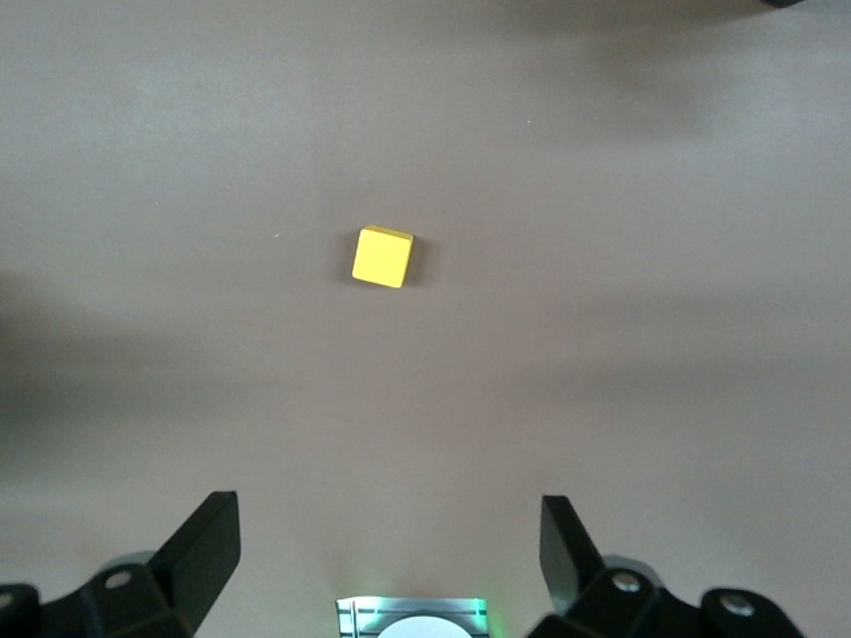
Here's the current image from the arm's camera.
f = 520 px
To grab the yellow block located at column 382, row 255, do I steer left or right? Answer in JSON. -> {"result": "left"}
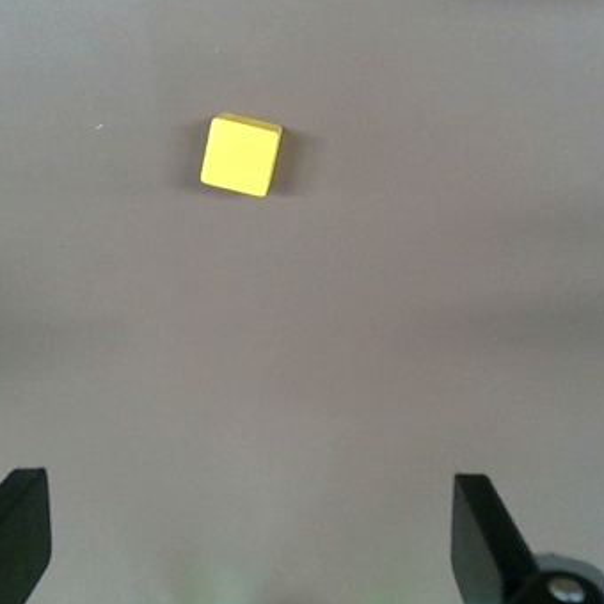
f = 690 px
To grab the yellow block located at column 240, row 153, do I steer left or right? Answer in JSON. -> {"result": "left"}
